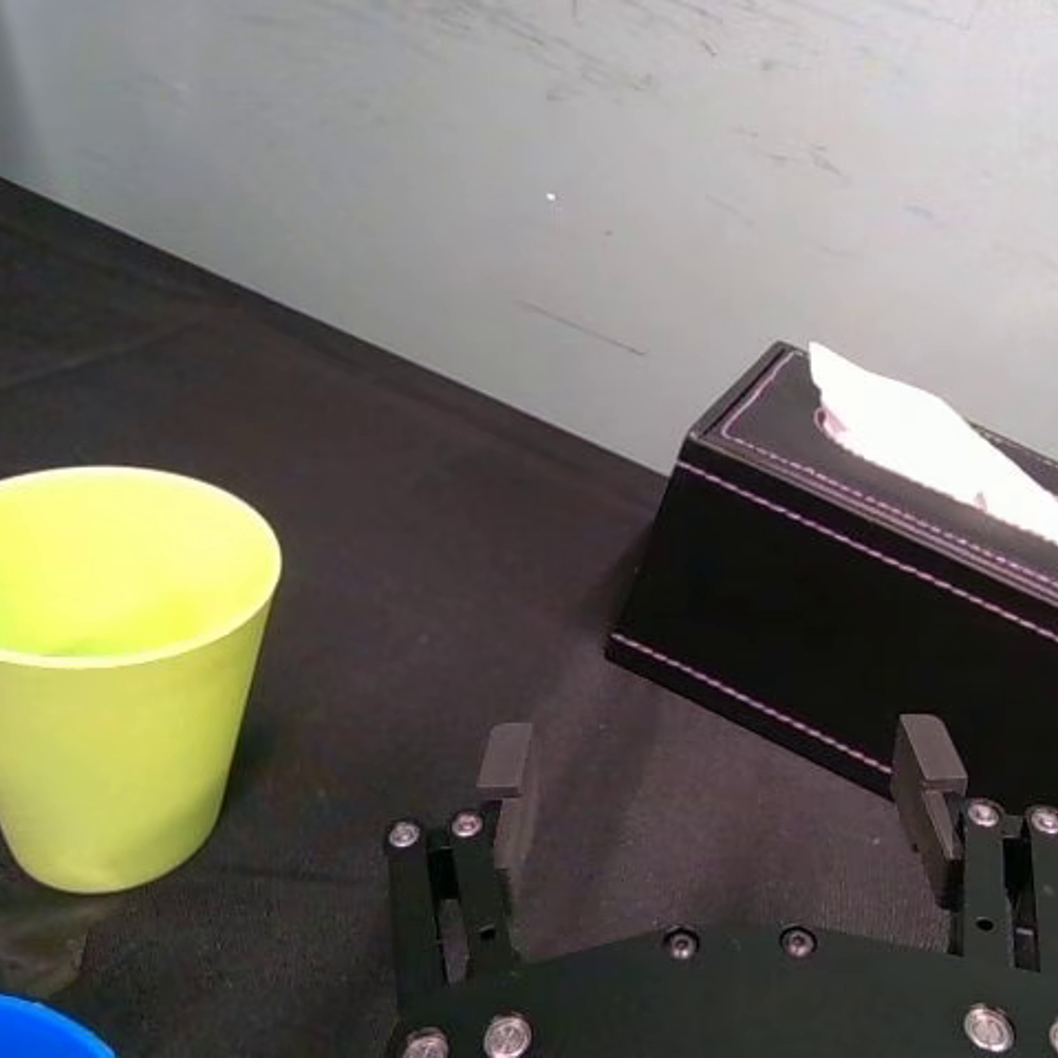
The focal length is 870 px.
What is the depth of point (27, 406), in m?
0.333
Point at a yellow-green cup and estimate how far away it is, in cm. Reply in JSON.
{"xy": [100, 675], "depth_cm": 15.3}
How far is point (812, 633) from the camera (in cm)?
28.2
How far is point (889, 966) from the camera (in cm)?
11.8
